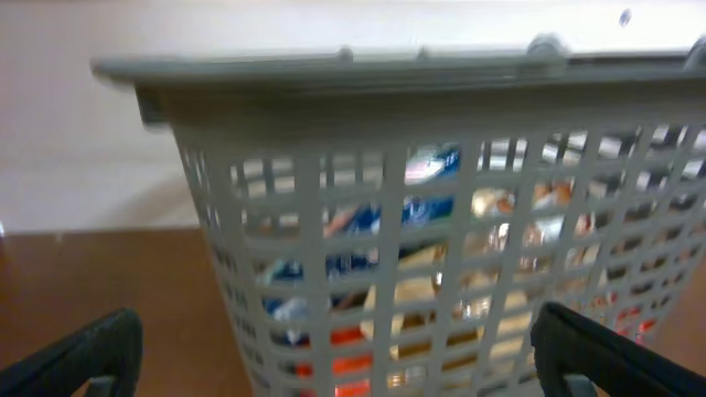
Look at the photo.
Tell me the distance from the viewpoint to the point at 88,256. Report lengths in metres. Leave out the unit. 0.533
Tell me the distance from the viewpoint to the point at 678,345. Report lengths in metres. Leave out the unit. 0.364
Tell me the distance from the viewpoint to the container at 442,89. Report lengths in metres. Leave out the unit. 0.126
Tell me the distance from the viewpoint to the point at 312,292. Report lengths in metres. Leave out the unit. 0.167
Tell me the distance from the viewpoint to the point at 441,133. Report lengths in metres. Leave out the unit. 0.147
